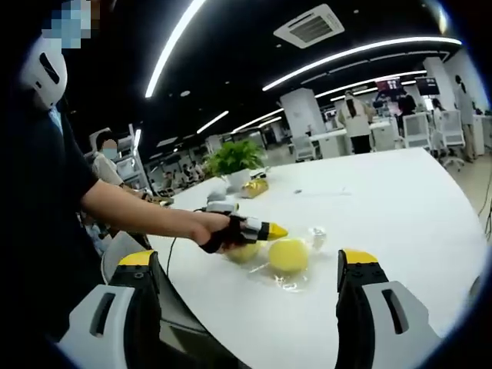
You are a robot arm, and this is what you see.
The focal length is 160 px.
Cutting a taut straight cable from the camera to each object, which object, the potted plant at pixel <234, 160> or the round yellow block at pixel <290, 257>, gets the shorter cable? the round yellow block
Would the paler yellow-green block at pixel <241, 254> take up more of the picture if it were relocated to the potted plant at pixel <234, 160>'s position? no
